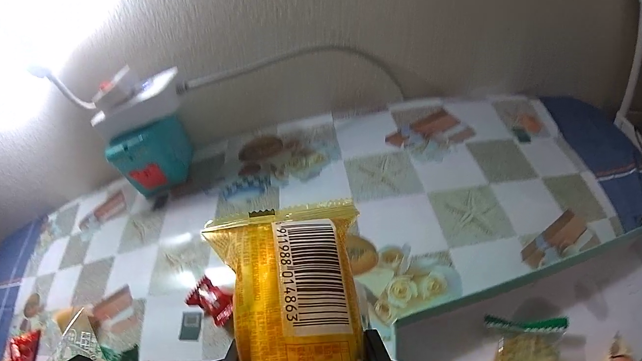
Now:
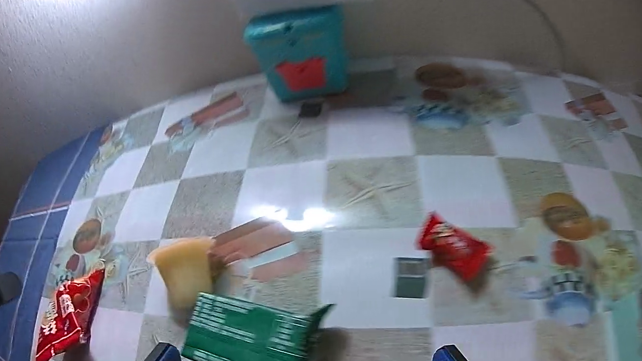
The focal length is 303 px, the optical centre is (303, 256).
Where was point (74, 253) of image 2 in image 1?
[24, 318]
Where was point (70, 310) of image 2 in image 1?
[17, 355]
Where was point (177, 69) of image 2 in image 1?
[84, 172]
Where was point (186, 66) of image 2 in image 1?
[89, 169]
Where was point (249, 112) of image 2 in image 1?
[126, 207]
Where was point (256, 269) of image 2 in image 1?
[113, 325]
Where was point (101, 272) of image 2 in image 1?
[39, 331]
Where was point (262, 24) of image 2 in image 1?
[114, 145]
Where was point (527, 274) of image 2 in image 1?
hidden
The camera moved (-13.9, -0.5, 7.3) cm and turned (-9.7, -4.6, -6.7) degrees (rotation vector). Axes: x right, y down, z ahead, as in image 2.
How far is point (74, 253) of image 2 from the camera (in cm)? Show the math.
Match in image 1: (24, 318)
Lens distortion: too large to triangulate
Depth: about 25.5 cm
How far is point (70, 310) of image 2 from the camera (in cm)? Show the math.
Match in image 1: (17, 355)
Lens distortion: too large to triangulate
Depth: about 17.6 cm
